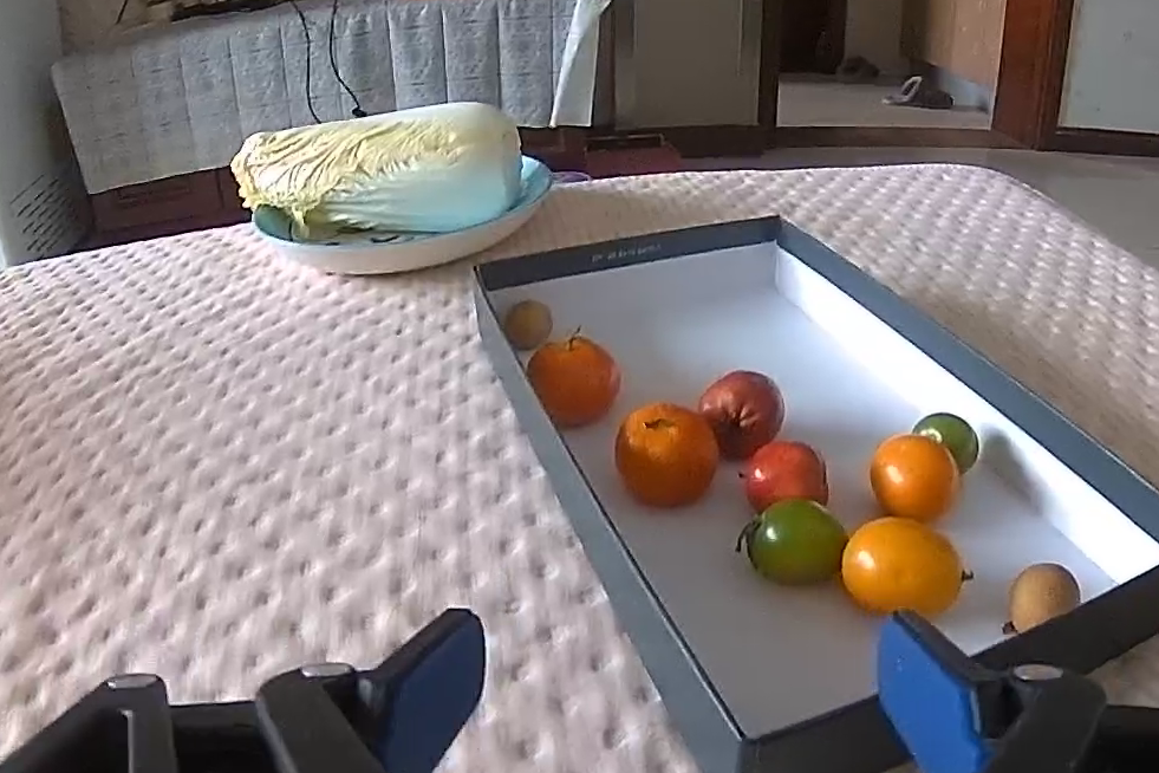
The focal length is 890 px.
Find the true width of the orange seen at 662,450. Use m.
roughly 0.04 meters

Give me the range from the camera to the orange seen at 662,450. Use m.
roughly 0.31 meters

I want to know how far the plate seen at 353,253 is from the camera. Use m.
roughly 0.48 meters

